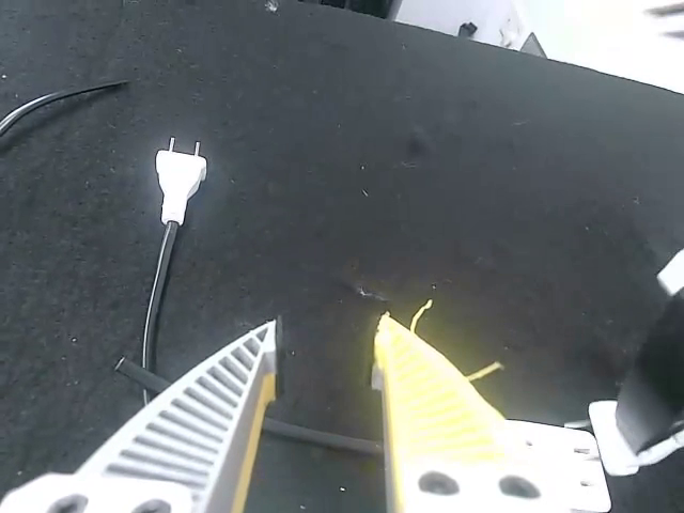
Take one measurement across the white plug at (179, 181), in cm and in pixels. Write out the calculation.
Actual span ≈ 1.9 cm
Endpoints: (159, 181), (201, 181)
Span in the image = 201 - 159 = 42 px
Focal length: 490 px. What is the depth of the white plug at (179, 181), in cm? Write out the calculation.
Depth = focal length * actual span / span in the image = 490 * 1.9 / 42 = 22.2 cm
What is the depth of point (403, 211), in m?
0.271
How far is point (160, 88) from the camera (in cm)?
28.6
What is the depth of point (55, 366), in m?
0.179
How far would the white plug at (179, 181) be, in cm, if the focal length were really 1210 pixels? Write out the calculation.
Depth = focal length * actual span / span in the image = 1210 * 1.9 / 42 = 54.7 cm
